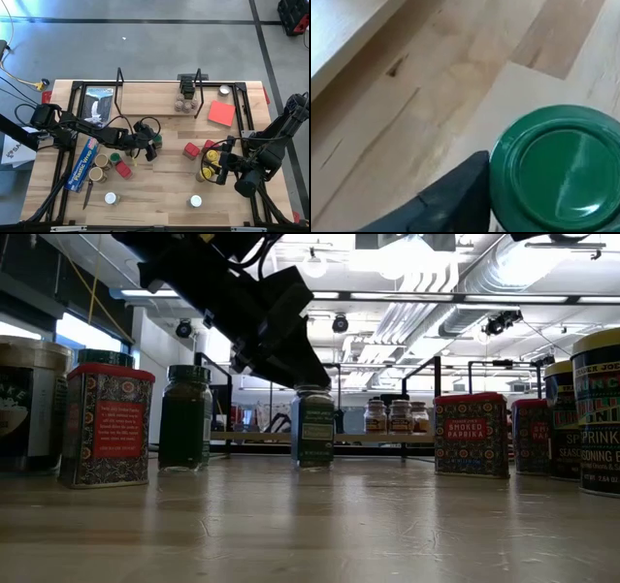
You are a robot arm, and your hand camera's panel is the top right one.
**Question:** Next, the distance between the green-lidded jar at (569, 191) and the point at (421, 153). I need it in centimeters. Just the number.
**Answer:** 14.7

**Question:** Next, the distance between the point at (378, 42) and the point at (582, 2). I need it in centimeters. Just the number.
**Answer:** 16.3

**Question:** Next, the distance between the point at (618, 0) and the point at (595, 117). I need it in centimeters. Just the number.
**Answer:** 21.6

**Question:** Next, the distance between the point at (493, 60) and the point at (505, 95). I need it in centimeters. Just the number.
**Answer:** 3.2

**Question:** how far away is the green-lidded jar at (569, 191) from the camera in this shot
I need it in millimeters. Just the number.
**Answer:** 89

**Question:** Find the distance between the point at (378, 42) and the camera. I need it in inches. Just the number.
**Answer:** 11.2

